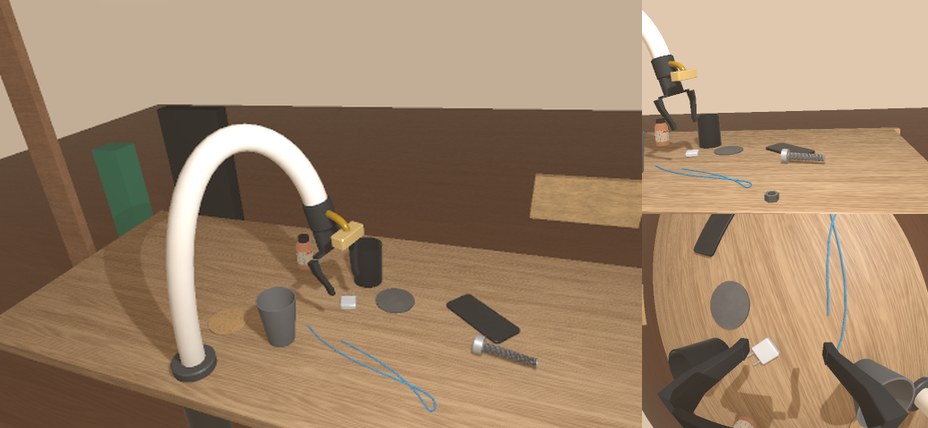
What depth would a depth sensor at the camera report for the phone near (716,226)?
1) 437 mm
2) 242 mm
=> 2)
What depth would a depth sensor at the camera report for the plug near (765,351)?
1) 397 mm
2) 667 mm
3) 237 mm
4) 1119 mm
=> 3)
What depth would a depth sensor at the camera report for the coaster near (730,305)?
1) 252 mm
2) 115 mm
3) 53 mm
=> 1)
